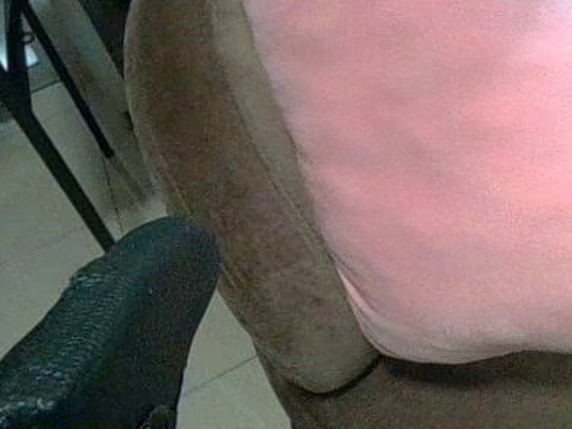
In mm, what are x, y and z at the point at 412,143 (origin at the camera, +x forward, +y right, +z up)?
(351, 76, 42)

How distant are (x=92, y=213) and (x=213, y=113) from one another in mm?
562

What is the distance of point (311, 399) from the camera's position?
58.5 cm

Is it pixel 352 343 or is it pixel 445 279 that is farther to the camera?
pixel 352 343

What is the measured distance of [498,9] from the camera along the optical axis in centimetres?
29.7

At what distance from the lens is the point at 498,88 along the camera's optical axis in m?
0.312

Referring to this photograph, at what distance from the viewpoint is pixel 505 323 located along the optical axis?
36.8cm

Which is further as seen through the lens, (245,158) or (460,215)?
(245,158)

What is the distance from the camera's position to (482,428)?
0.485 metres

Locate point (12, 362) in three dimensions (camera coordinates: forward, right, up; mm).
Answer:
(66, -28, -15)

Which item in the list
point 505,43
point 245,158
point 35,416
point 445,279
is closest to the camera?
point 35,416

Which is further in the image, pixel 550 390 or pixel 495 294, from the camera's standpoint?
pixel 550 390

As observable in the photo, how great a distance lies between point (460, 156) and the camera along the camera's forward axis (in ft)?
1.107

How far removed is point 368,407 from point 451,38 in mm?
352

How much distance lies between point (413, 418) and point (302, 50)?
32.8 cm

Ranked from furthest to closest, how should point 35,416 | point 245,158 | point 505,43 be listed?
point 245,158, point 505,43, point 35,416

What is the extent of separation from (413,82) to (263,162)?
0.170 m

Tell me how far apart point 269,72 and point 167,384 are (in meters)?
0.351

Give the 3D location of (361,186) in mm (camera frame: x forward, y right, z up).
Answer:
(389, 50, 19)

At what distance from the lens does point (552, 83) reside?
30.4 centimetres

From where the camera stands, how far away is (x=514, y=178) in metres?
0.327

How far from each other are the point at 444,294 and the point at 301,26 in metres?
0.192

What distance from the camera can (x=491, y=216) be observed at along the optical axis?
34.1cm
